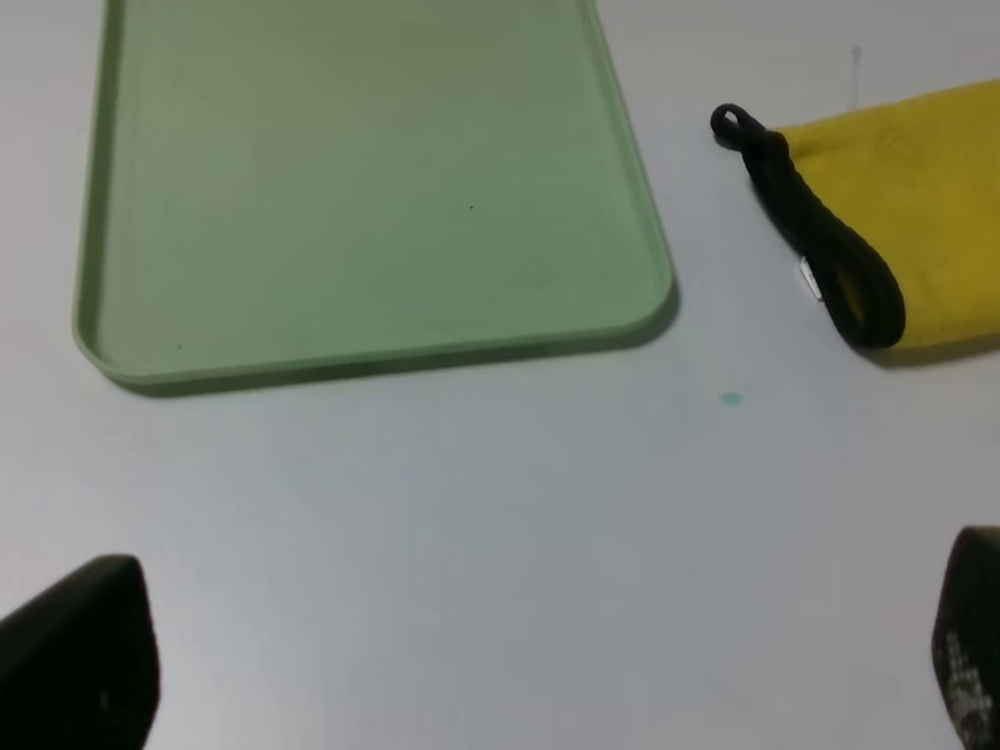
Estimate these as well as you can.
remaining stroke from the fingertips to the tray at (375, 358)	0.283 m.
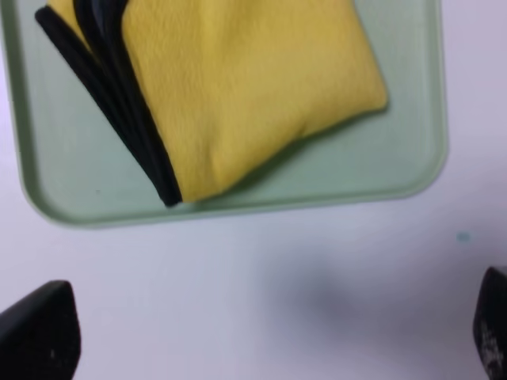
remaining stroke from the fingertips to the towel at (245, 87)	0.167 m.
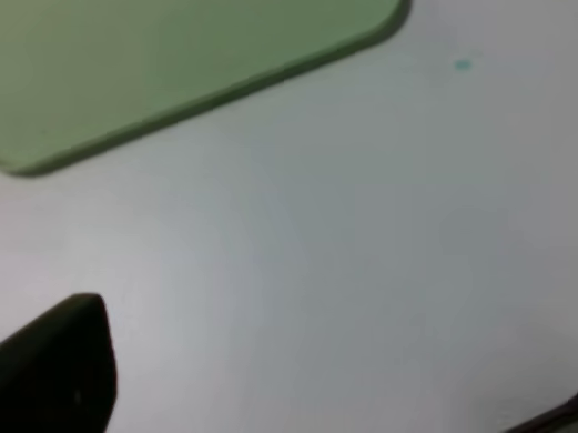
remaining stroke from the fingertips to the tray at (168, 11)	0.298 m.
